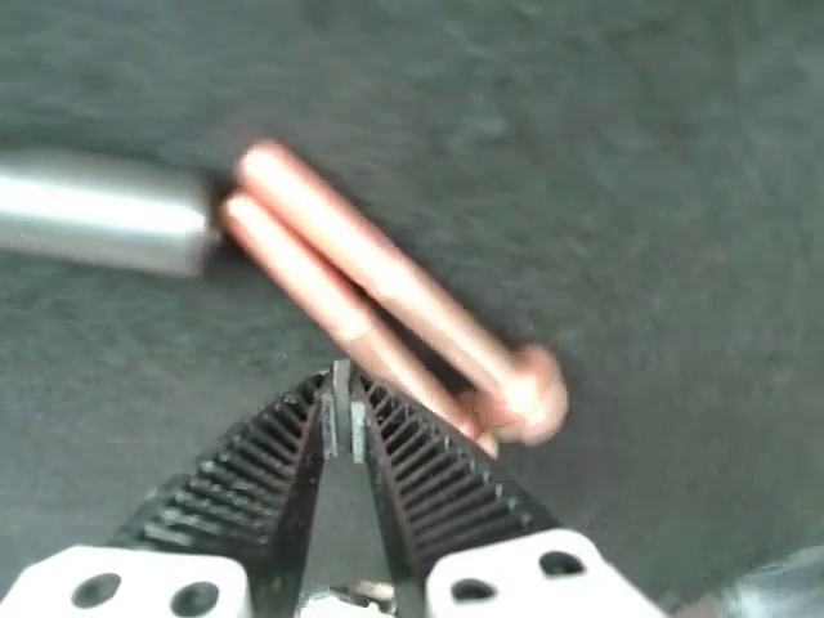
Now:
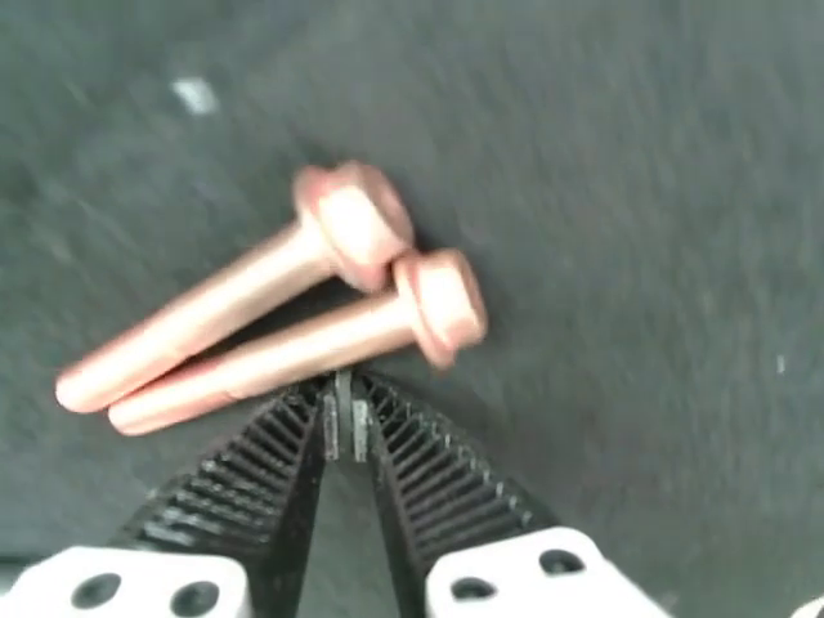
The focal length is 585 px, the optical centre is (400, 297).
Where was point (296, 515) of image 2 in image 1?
on the gripper
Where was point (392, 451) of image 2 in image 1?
on the gripper
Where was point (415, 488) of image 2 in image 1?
on the gripper
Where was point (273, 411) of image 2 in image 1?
on the gripper
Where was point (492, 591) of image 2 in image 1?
on the gripper
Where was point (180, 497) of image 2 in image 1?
on the gripper
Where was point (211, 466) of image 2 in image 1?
on the gripper
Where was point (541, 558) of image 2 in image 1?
on the gripper
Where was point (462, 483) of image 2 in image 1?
on the gripper
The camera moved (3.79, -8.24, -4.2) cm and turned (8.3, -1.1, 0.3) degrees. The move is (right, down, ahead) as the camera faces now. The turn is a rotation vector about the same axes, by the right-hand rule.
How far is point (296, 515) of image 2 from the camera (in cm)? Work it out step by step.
Same point in image 1: it moves with the camera, so can't triangulate
Depth ≈ 9.9 cm
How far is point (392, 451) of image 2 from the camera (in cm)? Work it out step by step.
Same point in image 1: it moves with the camera, so can't triangulate
Depth ≈ 10.4 cm
